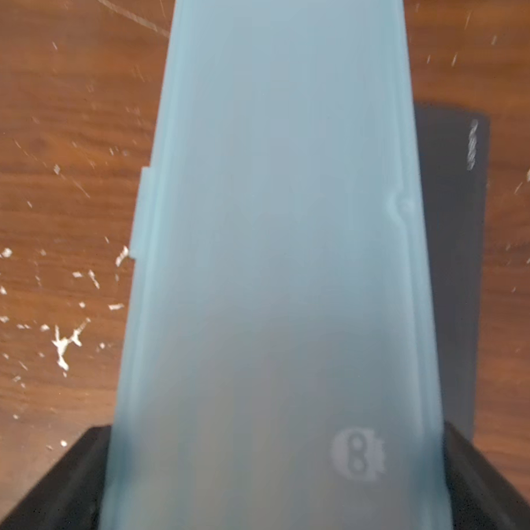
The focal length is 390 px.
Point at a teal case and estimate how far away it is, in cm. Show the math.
Location: (258, 327)
Opposite edges: (131, 241), (425, 241)
Size in pixels = 425 - 131 = 294 px
Actual size ~ 8.5 cm
Depth = focal length * actual size / size in pixels = 390 * 8.5 / 294 = 11.3 cm
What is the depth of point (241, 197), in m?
0.114
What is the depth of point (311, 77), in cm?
12.4
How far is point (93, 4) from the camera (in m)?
0.324
